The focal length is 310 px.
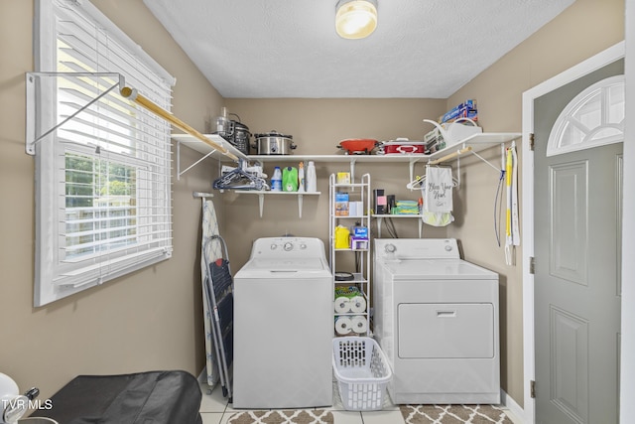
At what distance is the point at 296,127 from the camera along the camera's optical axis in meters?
2.99

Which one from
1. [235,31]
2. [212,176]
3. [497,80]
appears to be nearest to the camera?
[235,31]

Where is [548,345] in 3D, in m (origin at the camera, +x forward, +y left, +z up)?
(1.78, -1.34, -0.77)

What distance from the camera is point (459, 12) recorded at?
1.67 meters

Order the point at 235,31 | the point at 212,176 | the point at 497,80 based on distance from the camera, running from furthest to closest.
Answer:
the point at 212,176, the point at 497,80, the point at 235,31

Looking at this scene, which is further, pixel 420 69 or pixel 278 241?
pixel 278 241

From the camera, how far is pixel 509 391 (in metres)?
2.12

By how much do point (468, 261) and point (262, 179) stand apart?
6.21 feet

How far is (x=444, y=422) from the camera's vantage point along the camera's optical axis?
77.9 inches

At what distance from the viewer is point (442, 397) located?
2.14 meters

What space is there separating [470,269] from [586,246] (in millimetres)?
841

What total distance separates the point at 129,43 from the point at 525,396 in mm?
2969

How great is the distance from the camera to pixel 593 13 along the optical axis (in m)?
1.47

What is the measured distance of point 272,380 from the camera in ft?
6.78

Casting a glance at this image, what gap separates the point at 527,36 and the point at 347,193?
68.4 inches

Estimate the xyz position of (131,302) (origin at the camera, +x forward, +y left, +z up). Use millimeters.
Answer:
(1477, 897, -435)

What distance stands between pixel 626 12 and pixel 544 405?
6.87 ft

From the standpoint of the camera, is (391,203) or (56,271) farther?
(391,203)

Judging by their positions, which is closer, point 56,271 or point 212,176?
point 56,271

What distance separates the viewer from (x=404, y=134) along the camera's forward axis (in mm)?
3014

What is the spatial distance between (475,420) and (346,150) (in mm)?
2228

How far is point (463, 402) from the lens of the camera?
2141mm

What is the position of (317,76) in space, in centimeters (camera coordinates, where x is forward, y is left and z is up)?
(250, 0, 110)
